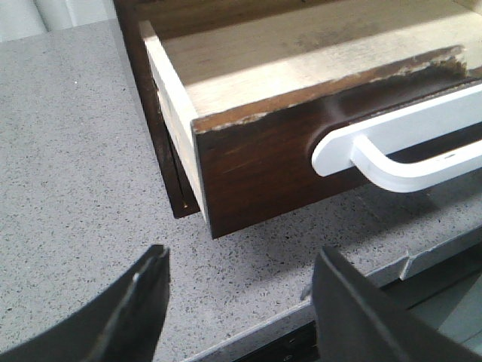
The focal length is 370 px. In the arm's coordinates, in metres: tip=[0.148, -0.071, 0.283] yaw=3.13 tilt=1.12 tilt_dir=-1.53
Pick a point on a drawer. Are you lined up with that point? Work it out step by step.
Drawer: at (256, 165)
Where the gripper would land if lowered vertically: below the image
Gap right in the image ≈ 0.005 m
Gap up in the image ≈ 0.067 m
Image right, in the arm's axes = (cos(yaw), sin(yaw)) = (cos(3.13), sin(3.13)) = (-1.000, 0.012)
Image up, in the arm's axes = (-sin(yaw), cos(yaw)) = (-0.012, -1.000)
Move = gap right * image right + gap up * image up = 0.005 * (-1.000, 0.012) + 0.067 * (-0.012, -1.000) = (-0.006, -0.067) m
New position = tip + move = (0.148, -0.071) + (-0.006, -0.067) = (0.142, -0.138) m
Distance to move = sqrt((-0.006)^2 + (-0.067)^2) = 0.067 m
Lined up (within 0.02 m)? 0.067 >= 0.02, so no
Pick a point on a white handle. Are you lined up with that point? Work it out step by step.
White handle: at (398, 143)
Where the gripper would land if lowered vertically: below the image
Gap right in the image ≈ 0.082 m
Gap up in the image ≈ 0.092 m
Image right, in the arm's axes = (cos(yaw), sin(yaw)) = (cos(3.13), sin(3.13)) = (-1.000, 0.012)
Image up, in the arm's axes = (-sin(yaw), cos(yaw)) = (-0.012, -1.000)
Move = gap right * image right + gap up * image up = 0.082 * (-1.000, 0.012) + 0.092 * (-0.012, -1.000) = (-0.083, -0.091) m
New position = tip + move = (0.148, -0.071) + (-0.083, -0.091) = (0.065, -0.162) m
Distance to move = sqrt((-0.083)^2 + (-0.091)^2) = 0.123 m
Lined up (within 0.02 m)? 0.123 >= 0.02, so no
